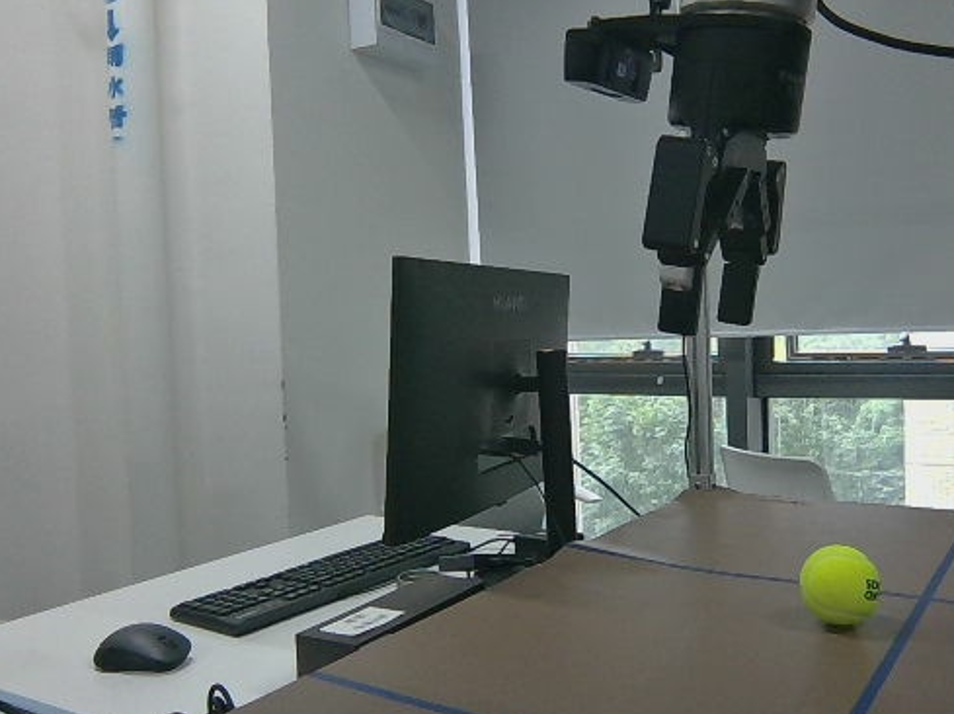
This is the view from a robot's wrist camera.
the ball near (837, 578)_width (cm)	6.7
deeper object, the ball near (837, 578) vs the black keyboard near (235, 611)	black keyboard
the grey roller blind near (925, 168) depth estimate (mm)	2359
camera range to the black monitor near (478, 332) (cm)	113.9
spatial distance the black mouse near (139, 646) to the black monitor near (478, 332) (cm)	52.6
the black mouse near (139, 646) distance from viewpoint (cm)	101.0
